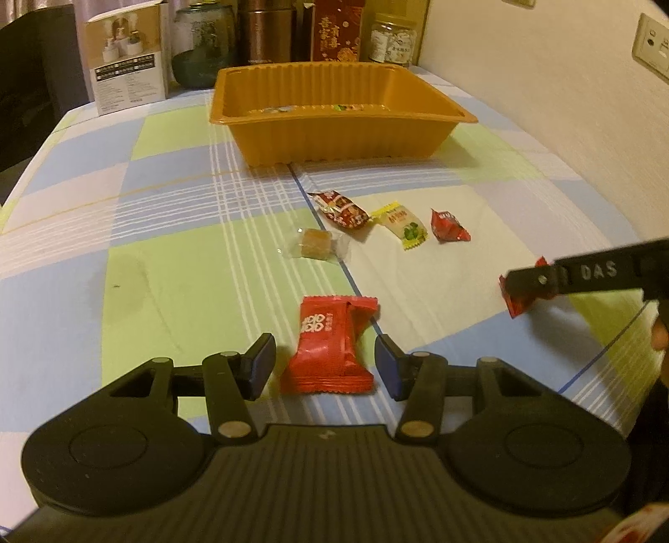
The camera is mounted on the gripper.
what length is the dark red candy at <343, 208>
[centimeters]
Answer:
Estimated 4.9 cm.
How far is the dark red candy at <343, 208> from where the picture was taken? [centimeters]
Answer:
Roughly 23.3 cm.
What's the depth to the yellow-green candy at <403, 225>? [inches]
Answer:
9.2 in, roughly.
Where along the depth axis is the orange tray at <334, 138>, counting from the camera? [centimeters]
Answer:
It's about 28.2 cm away.
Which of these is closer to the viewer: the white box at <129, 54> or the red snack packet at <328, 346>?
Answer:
The red snack packet is nearer.
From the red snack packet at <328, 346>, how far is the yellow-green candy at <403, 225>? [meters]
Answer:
About 0.121 m, straight-line.
